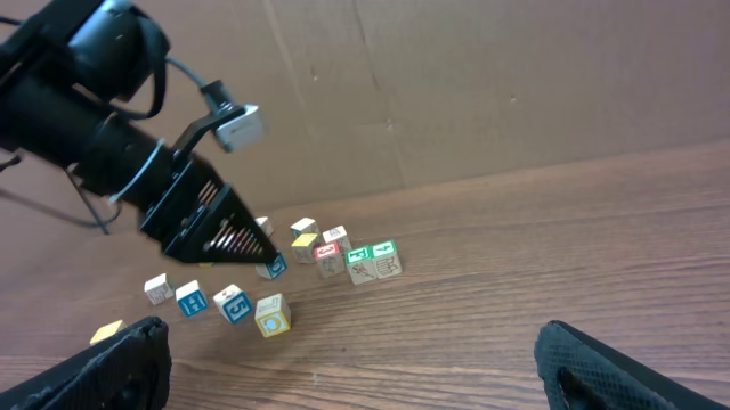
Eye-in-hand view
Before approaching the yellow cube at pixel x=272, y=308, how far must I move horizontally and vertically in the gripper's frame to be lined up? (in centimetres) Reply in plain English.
Shift 9.8 centimeters left and 19.6 centimeters down.
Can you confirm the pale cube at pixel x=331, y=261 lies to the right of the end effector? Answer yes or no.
No
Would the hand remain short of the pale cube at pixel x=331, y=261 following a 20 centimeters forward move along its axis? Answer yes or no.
Yes
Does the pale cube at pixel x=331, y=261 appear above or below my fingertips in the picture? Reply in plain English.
In the picture, the pale cube at pixel x=331, y=261 is above the fingertips.
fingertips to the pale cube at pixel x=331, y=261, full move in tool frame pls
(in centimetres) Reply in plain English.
Move the gripper 4.0 centimeters left, 18.8 centimeters down and 32.0 centimeters forward.
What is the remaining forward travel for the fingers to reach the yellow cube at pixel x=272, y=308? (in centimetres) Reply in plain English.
About 24.2 centimeters, forward only.
